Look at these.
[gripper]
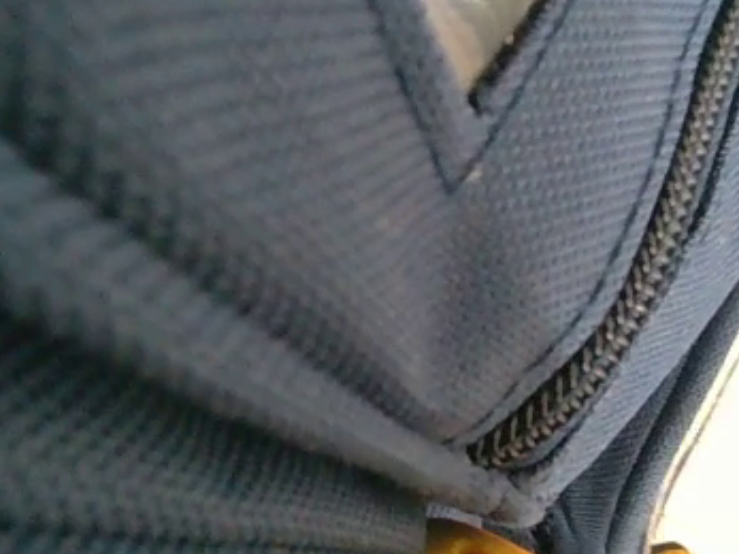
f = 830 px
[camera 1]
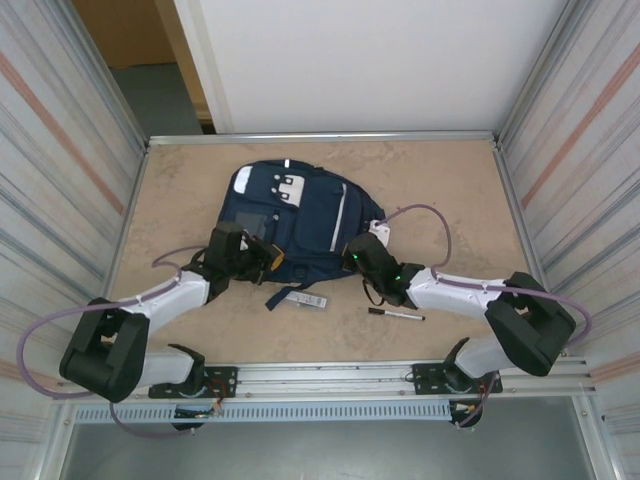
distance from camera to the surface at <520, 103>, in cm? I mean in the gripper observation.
Around 7.7 cm.

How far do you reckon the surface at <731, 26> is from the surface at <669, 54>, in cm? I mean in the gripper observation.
Straight line: 1.2 cm.

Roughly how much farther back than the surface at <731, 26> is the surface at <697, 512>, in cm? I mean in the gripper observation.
By about 63.4 cm.

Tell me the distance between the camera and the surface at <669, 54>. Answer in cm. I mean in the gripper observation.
Somewhere near 9.0 cm.

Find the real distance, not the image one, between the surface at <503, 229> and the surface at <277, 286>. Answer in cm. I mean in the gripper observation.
It's about 2.8 cm.

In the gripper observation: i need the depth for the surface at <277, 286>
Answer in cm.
That's 6.2 cm.

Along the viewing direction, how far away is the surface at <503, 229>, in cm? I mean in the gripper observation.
8.1 cm.

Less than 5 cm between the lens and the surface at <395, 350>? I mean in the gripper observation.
No.

